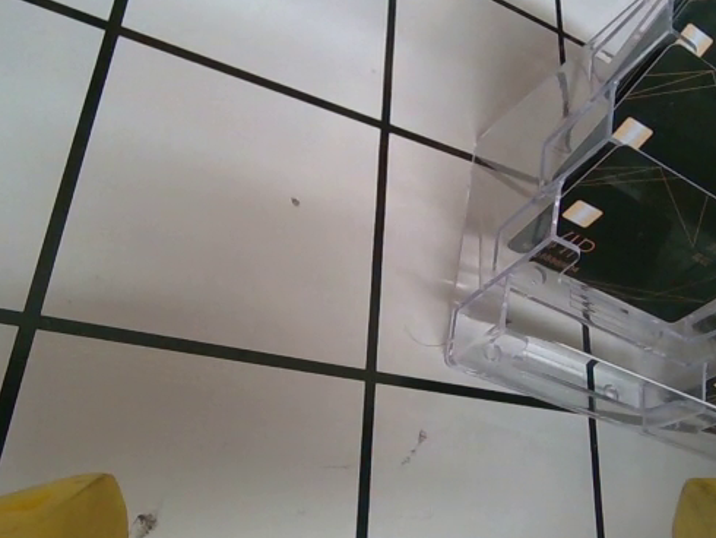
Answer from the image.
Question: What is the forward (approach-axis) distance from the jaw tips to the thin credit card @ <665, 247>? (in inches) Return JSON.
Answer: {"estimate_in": 4.7}

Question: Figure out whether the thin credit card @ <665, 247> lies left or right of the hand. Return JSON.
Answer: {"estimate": "right"}

